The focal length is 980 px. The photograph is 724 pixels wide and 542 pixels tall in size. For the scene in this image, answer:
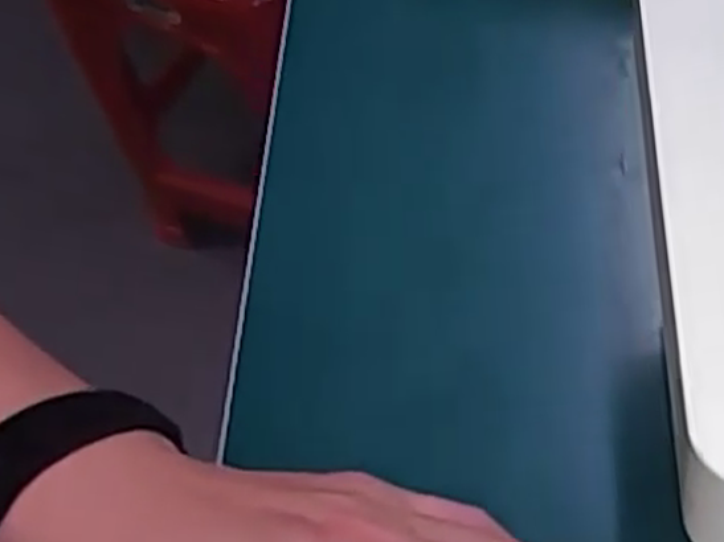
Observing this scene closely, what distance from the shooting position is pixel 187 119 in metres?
1.24

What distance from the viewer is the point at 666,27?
0.19 meters

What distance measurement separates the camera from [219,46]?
3.058ft

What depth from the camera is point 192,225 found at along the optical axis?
4.188 feet

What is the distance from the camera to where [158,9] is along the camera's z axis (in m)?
0.92

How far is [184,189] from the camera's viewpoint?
119.6 cm

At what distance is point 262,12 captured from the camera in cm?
89.6
